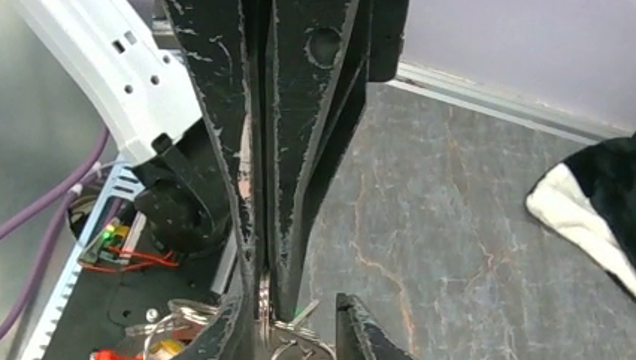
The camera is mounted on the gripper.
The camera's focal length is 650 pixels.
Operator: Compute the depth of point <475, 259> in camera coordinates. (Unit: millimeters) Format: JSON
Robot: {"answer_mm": 587}
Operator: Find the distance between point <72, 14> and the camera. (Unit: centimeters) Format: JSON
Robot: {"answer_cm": 39.5}
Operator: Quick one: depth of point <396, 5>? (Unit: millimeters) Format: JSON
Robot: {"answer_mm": 179}
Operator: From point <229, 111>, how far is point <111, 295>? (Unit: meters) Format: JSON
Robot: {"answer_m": 0.388}
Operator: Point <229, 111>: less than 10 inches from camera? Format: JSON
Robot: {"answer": true}
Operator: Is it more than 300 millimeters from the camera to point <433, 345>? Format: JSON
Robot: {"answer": true}
